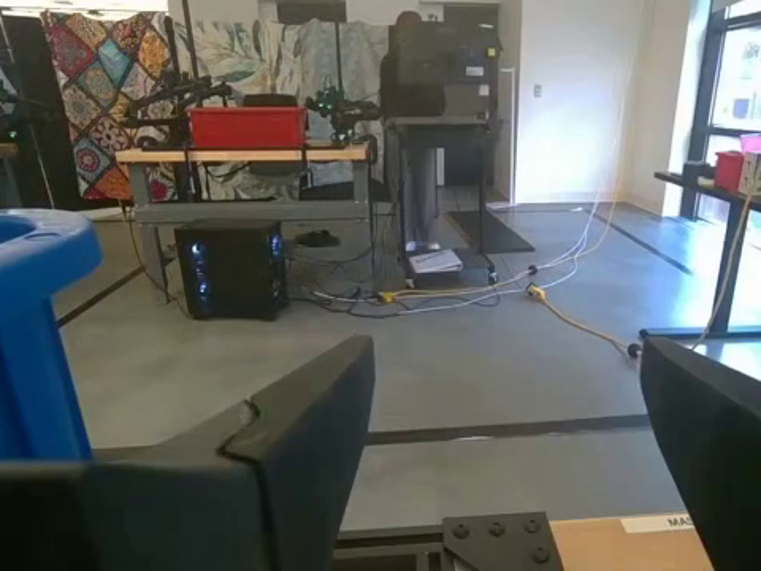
Prompt: Distance the end effector must still advance to draw level with the bin at (24, 251) in centimetres? A rough figure will do. Reply in plain English.
Response: Only counting the approach direction, the bin at (24, 251) is forward of the fingertip plane by 6 cm.

Prompt: In the photo, does the bin at (24, 251) appear to the left of the hand? Answer yes or no.
Response: yes

